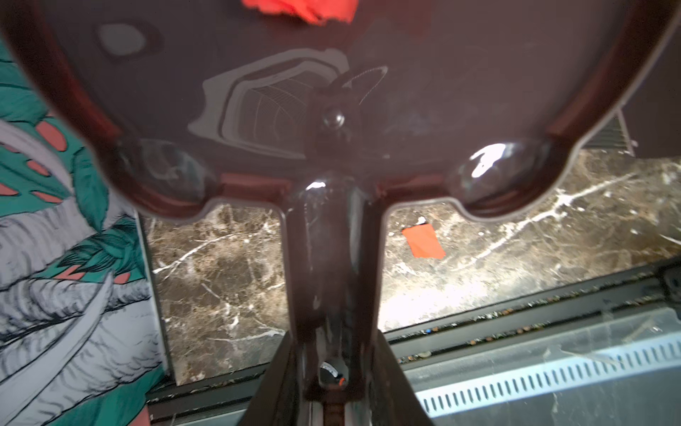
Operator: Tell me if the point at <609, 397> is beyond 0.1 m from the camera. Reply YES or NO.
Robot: YES
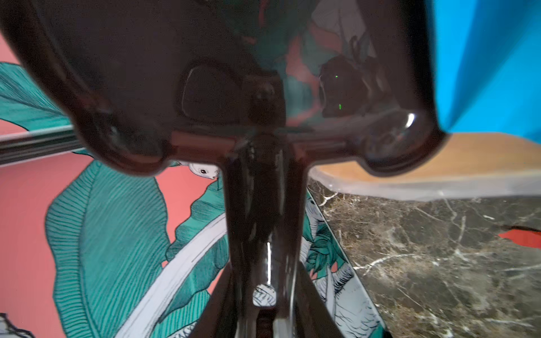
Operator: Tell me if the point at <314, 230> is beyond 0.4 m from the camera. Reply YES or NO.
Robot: YES
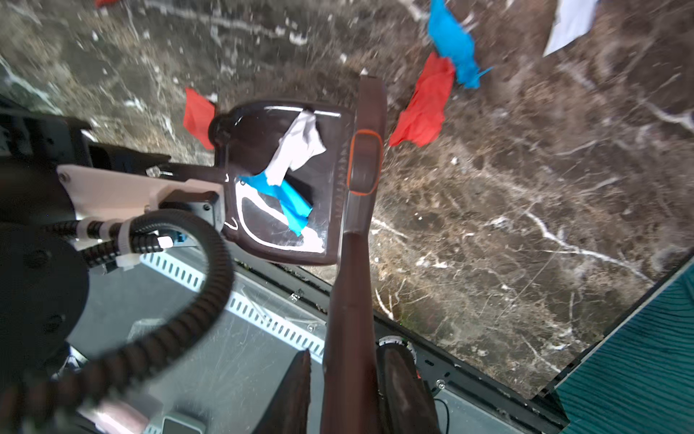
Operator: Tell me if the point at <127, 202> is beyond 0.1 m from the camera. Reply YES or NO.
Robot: YES
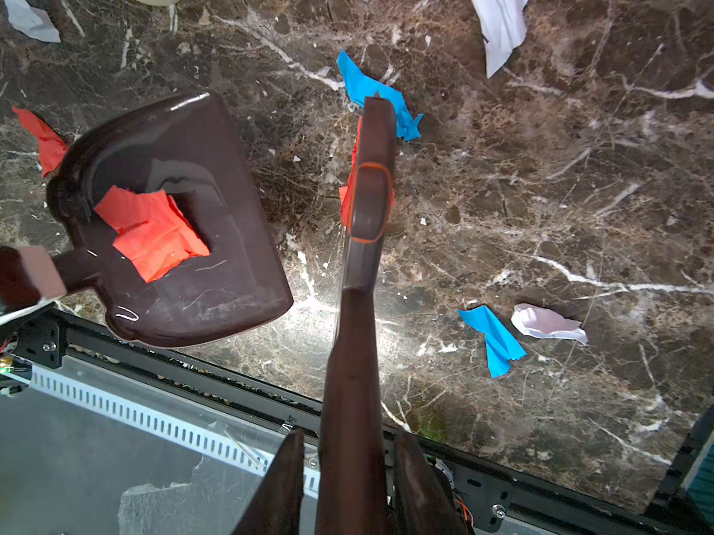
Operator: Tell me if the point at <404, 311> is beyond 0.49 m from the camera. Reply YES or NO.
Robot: NO
